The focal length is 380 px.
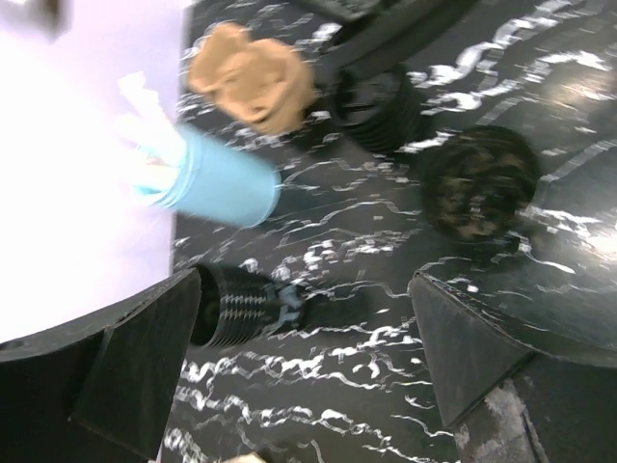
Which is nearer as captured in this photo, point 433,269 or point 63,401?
point 63,401

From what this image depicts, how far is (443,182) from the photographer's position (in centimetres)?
33.7

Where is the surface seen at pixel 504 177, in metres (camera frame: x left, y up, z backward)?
(-0.179, 0.052, -0.342)

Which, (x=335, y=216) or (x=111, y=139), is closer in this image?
(x=335, y=216)

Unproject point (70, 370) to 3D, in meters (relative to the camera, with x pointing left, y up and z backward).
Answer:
(0.045, -0.026, -0.070)

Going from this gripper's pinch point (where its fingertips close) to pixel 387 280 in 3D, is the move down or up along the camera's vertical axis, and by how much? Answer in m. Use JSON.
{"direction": "down", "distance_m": 0.029}

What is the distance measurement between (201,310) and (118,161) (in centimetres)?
21.2

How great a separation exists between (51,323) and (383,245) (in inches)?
18.10

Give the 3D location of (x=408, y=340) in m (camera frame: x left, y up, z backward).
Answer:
(-0.099, -0.107, -0.379)

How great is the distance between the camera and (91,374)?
0.252ft

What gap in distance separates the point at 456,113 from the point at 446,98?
21mm

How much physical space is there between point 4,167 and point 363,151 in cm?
47.5

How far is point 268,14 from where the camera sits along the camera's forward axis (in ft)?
2.002

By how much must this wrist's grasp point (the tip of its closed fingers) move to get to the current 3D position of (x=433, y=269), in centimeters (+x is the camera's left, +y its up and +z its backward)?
(-12.5, -1.5, -22.6)

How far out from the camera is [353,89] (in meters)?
0.387

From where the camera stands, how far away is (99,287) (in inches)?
22.39

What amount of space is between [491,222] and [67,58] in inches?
25.76

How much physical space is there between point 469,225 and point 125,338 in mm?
335

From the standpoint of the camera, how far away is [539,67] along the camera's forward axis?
0.343 metres

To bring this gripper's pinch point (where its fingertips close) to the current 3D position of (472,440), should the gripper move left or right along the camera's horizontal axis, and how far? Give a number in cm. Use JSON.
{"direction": "right", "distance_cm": 4.4}

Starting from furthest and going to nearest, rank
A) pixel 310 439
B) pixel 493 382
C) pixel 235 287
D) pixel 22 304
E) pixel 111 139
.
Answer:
1. pixel 111 139
2. pixel 22 304
3. pixel 310 439
4. pixel 235 287
5. pixel 493 382

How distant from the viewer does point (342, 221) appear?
452 millimetres

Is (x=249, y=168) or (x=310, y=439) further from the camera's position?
(x=249, y=168)

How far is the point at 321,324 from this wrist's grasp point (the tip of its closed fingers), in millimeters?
311

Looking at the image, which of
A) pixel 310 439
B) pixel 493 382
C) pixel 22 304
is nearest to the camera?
pixel 493 382

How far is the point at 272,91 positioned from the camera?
0.511 metres

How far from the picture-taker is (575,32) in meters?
0.330
